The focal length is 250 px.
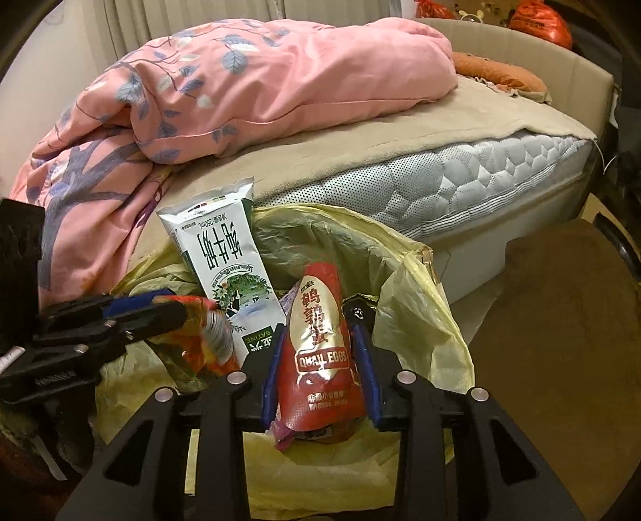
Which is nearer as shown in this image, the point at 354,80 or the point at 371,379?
the point at 371,379

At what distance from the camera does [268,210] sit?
7.83 inches

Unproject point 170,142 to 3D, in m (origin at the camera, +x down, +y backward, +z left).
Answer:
(-0.138, -0.207, 0.163)

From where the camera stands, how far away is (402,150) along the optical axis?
0.765ft

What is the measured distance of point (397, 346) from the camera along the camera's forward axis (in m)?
0.131

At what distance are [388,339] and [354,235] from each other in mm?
82

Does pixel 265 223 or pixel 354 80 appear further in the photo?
pixel 354 80

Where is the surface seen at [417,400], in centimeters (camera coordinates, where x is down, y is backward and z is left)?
(4.1, -6.5, -3.0)

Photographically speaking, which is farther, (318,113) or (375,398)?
(318,113)

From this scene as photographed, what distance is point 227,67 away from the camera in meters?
0.183

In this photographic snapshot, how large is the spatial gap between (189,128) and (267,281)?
18.9 cm

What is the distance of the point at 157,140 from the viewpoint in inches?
7.85

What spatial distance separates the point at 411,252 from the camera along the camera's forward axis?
0.132 meters

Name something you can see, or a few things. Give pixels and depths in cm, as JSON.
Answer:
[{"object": "pink quilt", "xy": [240, 88], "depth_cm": 19.8}, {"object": "trash bin", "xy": [417, 281], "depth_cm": 12.0}, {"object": "bed", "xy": [441, 176], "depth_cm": 24.7}]

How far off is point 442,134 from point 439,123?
41 millimetres

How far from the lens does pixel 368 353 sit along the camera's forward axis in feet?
0.311

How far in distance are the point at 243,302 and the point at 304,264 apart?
0.212 ft

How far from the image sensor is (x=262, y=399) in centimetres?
7.1
